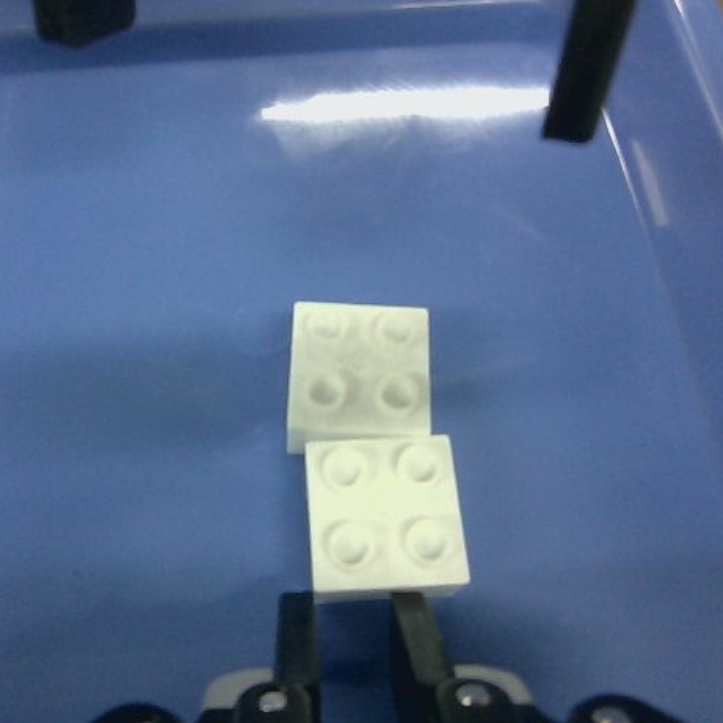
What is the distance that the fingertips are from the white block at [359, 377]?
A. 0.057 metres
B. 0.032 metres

A

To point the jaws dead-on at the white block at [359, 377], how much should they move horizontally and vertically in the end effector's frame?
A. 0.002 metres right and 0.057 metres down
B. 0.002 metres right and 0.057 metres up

B

